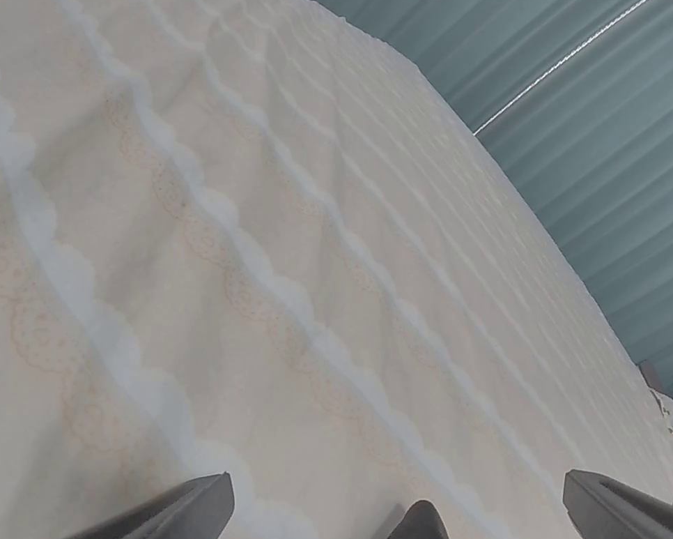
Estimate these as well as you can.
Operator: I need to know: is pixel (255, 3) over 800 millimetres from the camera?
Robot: no
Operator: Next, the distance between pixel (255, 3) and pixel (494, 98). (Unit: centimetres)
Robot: Looks like 118.0 centimetres.
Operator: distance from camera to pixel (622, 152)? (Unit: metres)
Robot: Roughly 1.089 metres from the viewpoint.
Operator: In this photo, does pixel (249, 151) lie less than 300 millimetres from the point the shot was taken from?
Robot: yes
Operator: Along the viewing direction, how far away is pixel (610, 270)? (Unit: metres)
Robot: I'd estimate 1.251 metres.
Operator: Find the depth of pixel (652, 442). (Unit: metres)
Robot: 0.582 metres.
